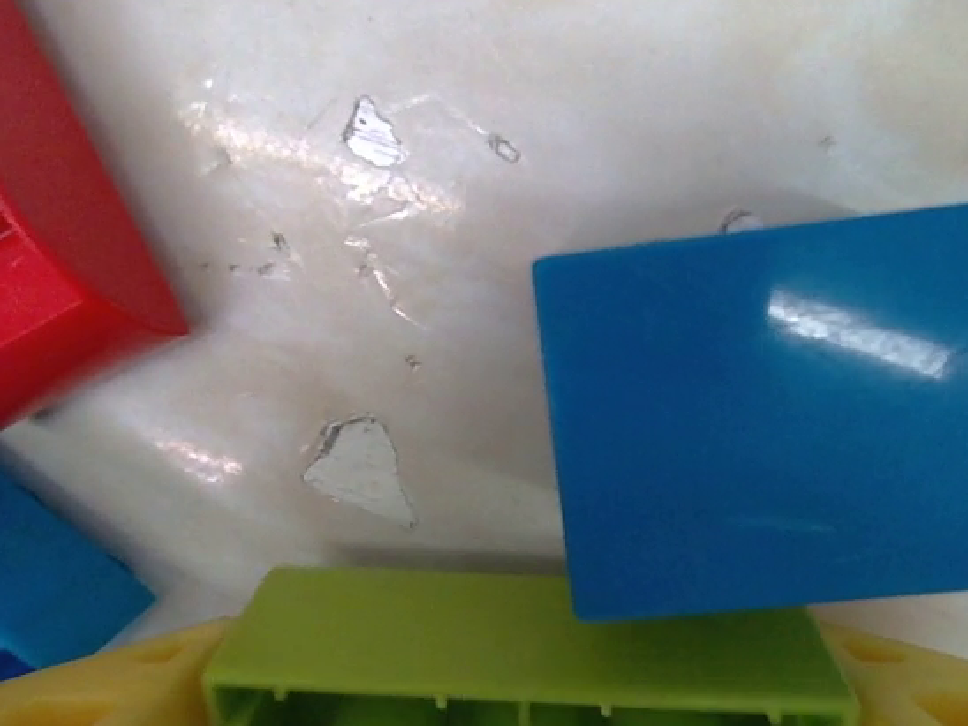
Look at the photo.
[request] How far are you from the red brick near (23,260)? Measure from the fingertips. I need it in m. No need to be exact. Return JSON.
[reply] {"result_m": 0.07}
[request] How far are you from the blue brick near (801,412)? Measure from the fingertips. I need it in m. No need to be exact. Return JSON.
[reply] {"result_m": 0.05}
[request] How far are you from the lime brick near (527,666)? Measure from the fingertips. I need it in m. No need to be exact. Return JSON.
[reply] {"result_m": 0.02}
